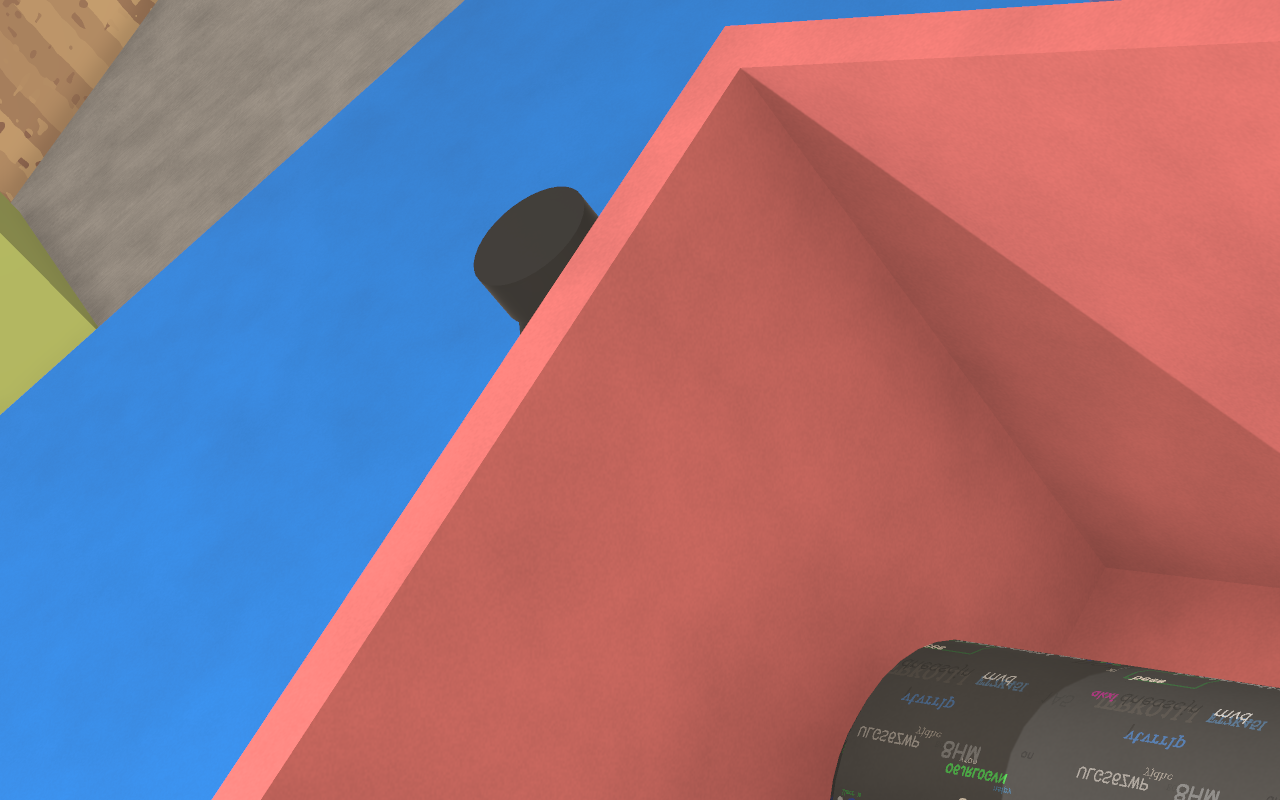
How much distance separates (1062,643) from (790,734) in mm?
92

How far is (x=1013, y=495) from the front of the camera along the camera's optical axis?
0.616 m

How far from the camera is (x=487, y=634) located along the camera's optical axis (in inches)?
20.08

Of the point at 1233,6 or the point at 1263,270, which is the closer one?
the point at 1233,6

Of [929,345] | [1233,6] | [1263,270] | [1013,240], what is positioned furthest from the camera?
[929,345]

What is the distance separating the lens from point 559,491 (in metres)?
0.521

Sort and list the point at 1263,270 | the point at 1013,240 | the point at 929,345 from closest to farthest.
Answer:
the point at 1263,270 < the point at 1013,240 < the point at 929,345

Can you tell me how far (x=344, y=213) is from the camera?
973 millimetres

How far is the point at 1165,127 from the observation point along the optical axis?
1.617 feet

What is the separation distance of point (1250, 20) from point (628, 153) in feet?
1.443

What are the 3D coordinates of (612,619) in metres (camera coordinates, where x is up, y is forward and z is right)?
(-0.043, 0.532, -0.005)

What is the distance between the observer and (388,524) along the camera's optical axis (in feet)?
2.713

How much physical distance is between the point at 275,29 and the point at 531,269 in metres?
2.807

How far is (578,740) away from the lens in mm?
528

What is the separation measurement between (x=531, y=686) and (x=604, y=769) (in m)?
0.027

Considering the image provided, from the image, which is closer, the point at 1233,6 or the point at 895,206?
the point at 1233,6

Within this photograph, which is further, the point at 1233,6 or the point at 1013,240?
the point at 1013,240

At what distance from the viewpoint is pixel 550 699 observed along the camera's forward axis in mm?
522

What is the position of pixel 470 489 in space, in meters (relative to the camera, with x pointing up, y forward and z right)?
(-0.017, 0.505, -0.031)

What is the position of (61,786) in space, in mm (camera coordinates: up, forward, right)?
(-118, 832, -176)

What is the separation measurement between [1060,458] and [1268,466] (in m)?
0.056

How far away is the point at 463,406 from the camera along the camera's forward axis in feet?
2.779

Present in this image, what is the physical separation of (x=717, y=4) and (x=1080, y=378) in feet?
1.230
